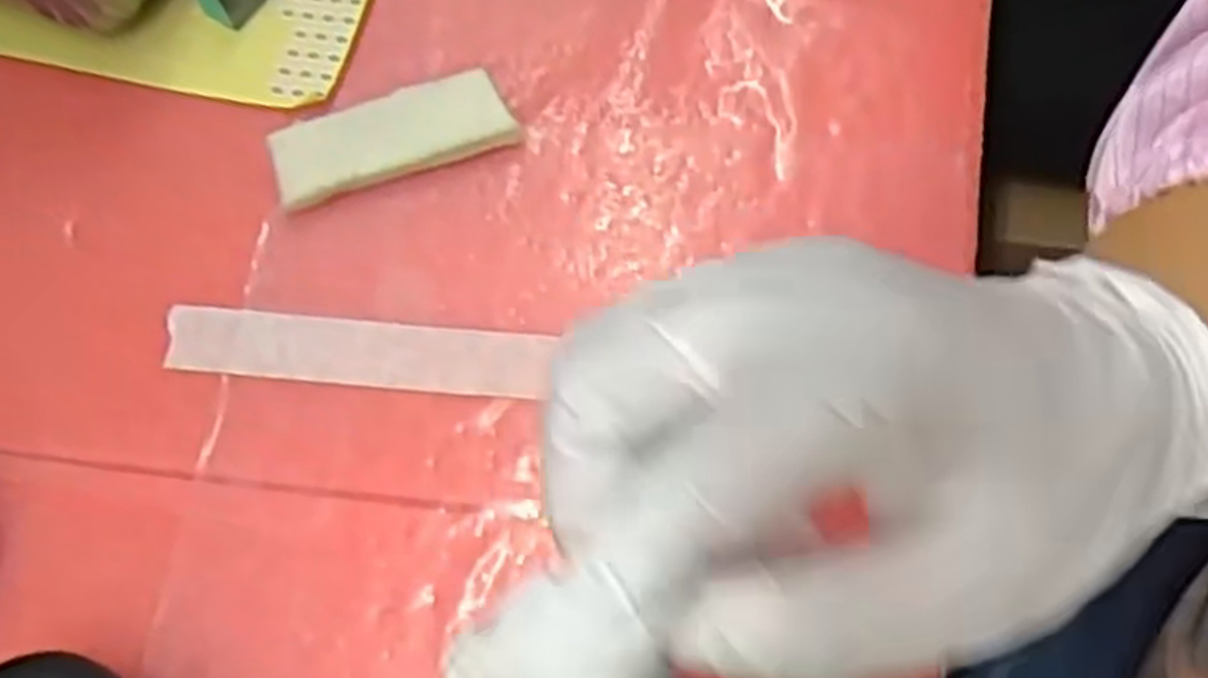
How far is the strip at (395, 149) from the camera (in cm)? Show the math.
Edges: (273, 174), (504, 102)
Physical span ≈ 7.0 cm
Span in the image = sqrt((504 - 273)^2 + (174 - 102)^2) = 242 px
Focal length ≈ 1110 px
Depth = focal length * physical span / span in the image = 1110 * 7.0 / 242 = 32.1 cm
